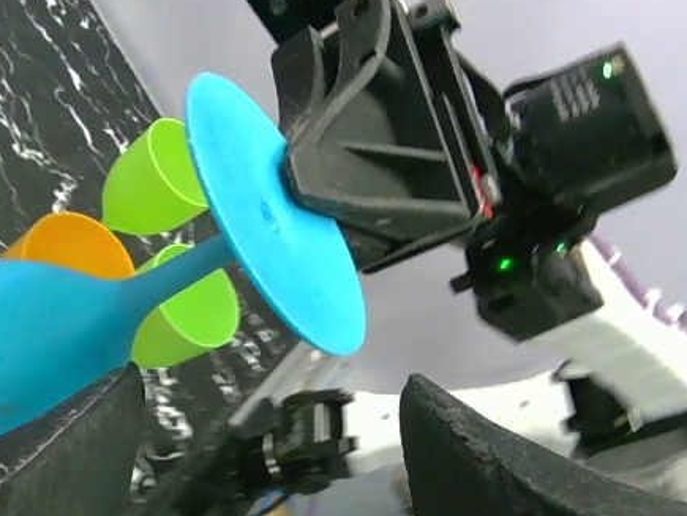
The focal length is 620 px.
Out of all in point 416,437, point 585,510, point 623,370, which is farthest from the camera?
point 623,370

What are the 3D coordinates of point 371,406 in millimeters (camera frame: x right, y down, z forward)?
(26, 137, 569)

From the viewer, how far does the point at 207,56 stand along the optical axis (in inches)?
31.25

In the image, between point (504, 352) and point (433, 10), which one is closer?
point (433, 10)

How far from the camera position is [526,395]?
0.55 metres

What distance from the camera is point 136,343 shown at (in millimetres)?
432

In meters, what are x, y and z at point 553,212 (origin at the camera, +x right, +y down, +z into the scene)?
(0.102, -0.022, 0.316)

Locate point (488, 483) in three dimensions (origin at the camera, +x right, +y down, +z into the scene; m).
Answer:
(0.019, 0.030, 0.083)

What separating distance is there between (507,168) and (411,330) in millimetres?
559

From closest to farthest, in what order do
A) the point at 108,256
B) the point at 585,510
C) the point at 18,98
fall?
the point at 585,510
the point at 108,256
the point at 18,98

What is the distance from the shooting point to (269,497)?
62.3 cm

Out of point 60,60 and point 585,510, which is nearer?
point 585,510

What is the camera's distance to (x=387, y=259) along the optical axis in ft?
0.77

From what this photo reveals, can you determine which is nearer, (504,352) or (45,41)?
(45,41)

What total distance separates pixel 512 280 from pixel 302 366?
0.51 meters

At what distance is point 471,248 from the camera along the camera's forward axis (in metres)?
0.34

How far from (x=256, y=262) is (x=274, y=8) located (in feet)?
0.61

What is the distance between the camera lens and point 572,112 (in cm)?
28.0

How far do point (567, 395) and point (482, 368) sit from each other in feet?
0.95

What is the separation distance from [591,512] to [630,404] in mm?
475

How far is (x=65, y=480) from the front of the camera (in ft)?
0.29

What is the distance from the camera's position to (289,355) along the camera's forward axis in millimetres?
797

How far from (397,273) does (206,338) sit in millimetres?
403
